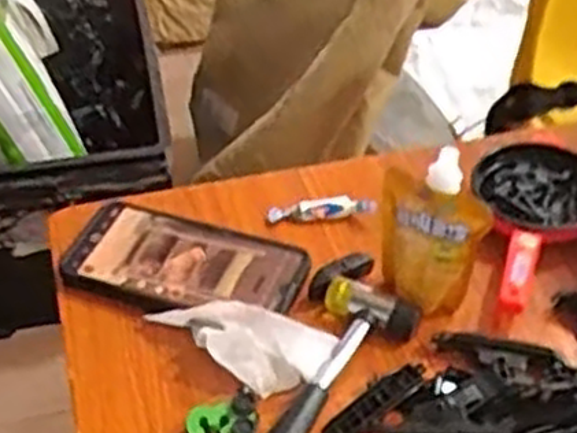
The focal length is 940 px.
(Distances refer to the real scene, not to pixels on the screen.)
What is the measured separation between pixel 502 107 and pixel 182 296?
23.59 inches

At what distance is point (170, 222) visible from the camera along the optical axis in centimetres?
68.3

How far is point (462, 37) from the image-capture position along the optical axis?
5.891 feet

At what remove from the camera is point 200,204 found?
0.74m

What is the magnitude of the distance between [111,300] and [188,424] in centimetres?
12.6

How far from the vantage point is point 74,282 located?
0.64 m

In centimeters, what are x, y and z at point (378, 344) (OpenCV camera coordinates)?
(5.8, 8.4, 60.8)

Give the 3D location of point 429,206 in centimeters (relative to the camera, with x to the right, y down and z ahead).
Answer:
(8.6, -0.5, 58.9)

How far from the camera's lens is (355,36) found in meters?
1.30

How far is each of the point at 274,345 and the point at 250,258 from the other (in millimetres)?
94

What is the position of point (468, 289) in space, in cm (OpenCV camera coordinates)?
(12.2, 5.1, 64.7)

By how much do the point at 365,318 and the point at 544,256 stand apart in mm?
139

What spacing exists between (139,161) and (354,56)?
0.32 m

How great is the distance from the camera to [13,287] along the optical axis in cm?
146.3

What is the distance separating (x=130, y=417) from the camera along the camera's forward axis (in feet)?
1.85

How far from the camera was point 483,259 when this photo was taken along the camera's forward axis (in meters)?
0.66

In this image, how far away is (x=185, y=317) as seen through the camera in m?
0.60
